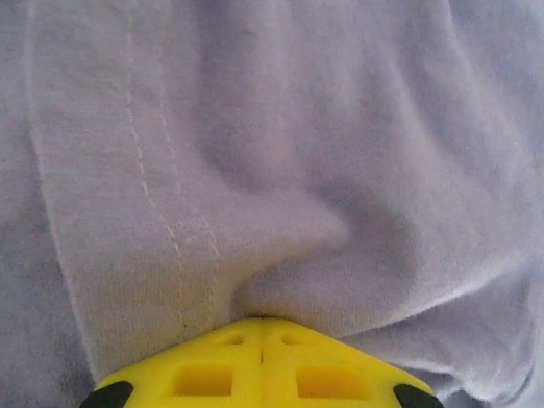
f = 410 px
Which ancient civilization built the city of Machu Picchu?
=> Machu Picchu was built by the Inca civilization.
Find the distance between the spot at (x=35, y=321) and the camera.
=> roughly 8.1 centimeters
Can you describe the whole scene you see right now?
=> A pale greyish-purple cloth with soft folds and a stitched hem fills almost the whole view. At the bottom edge, my yellow gripper, with black parts at its sides, is up against the fabric.
What's the range from the camera to the lavender t-shirt at (x=270, y=142)?
=> roughly 9.8 centimeters
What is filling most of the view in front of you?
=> Soft, wrinkled fabric.
depth of the spot at (x=433, y=295)
=> roughly 10.5 centimeters
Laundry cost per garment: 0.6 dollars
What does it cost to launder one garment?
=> 0.6 dollars
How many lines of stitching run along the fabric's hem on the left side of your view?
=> Two lines of stitching run along the hem.
